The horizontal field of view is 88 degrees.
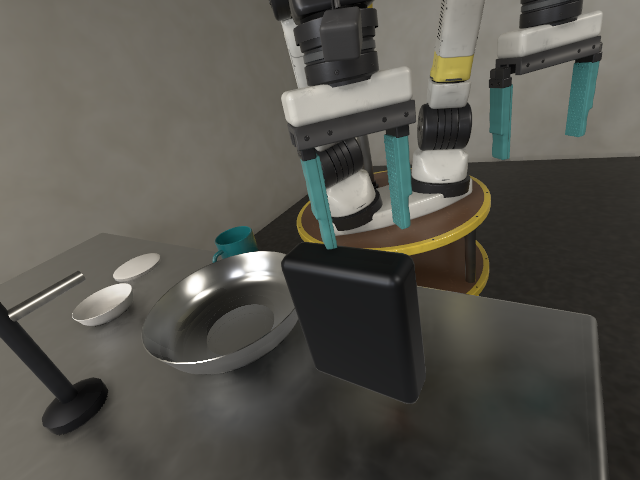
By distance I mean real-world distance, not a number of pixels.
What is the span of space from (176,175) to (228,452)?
2.370 meters

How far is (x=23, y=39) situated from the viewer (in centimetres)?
172.3

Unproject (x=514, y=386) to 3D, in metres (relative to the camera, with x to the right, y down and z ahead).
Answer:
(0.267, 0.201, 0.458)

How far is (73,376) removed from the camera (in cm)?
68.0

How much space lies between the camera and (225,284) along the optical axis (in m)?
0.784

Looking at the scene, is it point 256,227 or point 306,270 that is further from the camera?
point 256,227

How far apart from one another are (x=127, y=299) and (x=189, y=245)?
1.904 m

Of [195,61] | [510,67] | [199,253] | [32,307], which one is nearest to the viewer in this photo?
[510,67]

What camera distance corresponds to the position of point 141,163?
7.464 feet

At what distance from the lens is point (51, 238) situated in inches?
74.71

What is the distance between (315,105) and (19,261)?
2222mm

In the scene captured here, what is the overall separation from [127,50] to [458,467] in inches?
105.65

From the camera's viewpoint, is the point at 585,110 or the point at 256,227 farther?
the point at 256,227

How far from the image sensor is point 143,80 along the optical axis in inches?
88.05

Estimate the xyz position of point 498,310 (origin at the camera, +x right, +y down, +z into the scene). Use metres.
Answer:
(0.311, 0.123, 0.580)

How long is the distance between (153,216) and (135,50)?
108.9cm

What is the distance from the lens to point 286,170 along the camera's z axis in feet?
11.566

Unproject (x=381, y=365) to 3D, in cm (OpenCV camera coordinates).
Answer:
(6.5, 13.3, 35.4)

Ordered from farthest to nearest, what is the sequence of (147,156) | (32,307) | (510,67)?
(147,156)
(32,307)
(510,67)

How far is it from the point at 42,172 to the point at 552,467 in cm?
239.5

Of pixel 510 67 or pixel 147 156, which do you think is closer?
pixel 510 67

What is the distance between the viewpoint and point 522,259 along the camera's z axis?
2.031 metres

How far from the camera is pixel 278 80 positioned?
10.836ft
